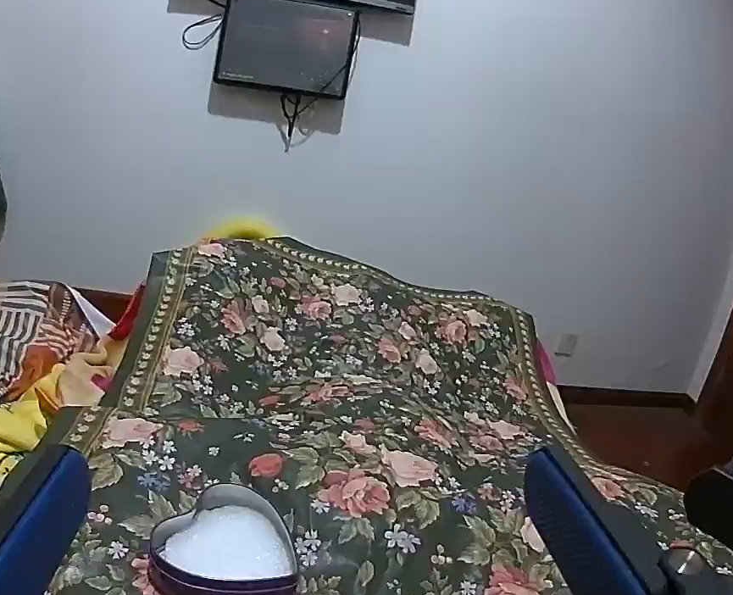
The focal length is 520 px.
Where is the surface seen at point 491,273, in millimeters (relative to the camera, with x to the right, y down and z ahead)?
(436, -84, 1786)

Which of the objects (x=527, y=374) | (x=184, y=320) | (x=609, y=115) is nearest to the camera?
(x=184, y=320)

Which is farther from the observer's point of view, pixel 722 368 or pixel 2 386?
pixel 722 368

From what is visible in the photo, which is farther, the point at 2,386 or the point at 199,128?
the point at 199,128

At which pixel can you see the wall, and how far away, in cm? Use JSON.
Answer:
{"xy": [519, 96], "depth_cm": 159.0}

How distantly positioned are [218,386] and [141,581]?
0.374 metres

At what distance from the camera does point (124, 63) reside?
4.454ft

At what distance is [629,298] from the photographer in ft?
6.310

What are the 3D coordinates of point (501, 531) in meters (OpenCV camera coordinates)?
(0.117, 0.194, 0.398)

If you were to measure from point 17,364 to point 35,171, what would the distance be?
910mm

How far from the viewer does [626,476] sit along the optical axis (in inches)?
19.74

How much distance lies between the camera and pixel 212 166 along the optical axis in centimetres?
151.5

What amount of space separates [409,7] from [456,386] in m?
1.141

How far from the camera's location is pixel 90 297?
0.994m

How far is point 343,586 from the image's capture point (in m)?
0.327

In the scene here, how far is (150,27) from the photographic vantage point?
1.336 meters

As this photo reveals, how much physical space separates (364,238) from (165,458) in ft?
4.361

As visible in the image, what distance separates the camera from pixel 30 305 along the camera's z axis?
36.63 inches
